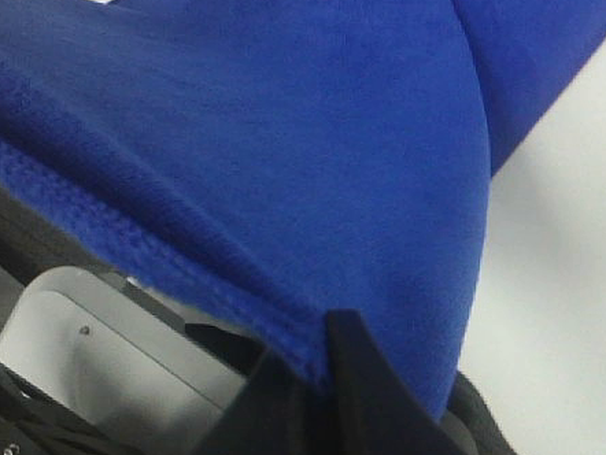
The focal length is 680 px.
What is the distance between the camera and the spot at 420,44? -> Depth: 0.381 m.
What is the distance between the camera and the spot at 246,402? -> Depth: 0.088 m.
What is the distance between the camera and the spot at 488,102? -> Depth: 0.379 m.
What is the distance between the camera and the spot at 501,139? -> Depth: 0.379 m.
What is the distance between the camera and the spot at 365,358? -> Depth: 0.100 m.
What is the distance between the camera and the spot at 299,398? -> Depth: 0.090 m.
